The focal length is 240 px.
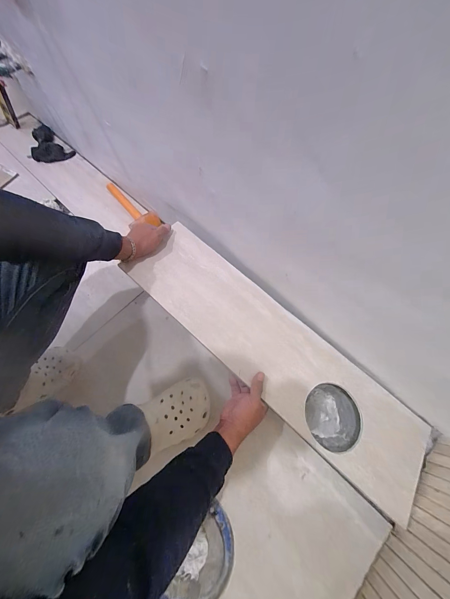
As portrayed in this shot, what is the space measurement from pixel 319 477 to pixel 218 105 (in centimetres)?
70.5

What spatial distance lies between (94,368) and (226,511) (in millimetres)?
442

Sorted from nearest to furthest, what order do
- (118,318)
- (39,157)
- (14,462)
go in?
(14,462)
(118,318)
(39,157)

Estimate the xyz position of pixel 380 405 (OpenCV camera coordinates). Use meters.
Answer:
(0.333, 0.225, 0.527)

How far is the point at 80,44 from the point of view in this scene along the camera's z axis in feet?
1.47

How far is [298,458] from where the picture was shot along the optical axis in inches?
20.99

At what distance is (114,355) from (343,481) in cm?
60.1

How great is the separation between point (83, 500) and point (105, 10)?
62.2 centimetres

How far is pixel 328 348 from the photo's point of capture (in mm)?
569

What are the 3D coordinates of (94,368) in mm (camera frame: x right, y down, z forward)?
(-339, 176, 623)

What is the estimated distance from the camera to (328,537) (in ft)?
1.61

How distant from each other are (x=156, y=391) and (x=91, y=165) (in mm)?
942

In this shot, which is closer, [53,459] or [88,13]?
[53,459]

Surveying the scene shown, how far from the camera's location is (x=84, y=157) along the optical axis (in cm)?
97.2

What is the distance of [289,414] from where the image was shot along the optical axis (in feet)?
1.64

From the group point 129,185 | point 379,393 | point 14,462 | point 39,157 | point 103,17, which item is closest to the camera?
point 14,462

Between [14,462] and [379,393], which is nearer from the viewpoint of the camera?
[14,462]

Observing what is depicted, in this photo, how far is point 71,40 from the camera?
0.45 m

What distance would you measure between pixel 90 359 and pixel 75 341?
0.271 ft

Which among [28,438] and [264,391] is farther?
[264,391]

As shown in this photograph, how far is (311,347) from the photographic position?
55.9 centimetres

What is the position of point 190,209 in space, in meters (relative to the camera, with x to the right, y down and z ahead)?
(-0.087, -0.231, 0.595)

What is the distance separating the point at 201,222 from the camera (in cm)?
60.1
